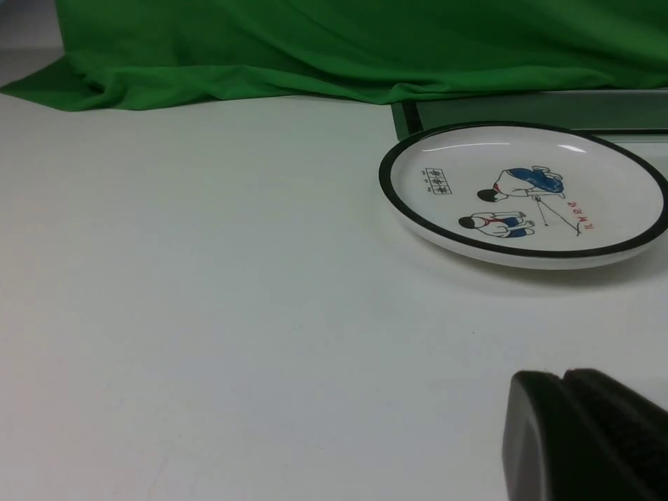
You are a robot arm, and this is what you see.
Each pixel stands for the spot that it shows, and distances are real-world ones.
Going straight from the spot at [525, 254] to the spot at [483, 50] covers 32 centimetres.
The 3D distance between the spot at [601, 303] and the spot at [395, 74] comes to 33 centimetres.
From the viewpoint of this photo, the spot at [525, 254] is 35 centimetres away.
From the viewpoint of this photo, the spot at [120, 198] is 45 centimetres away.
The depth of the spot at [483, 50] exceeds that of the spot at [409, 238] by 20 centimetres.
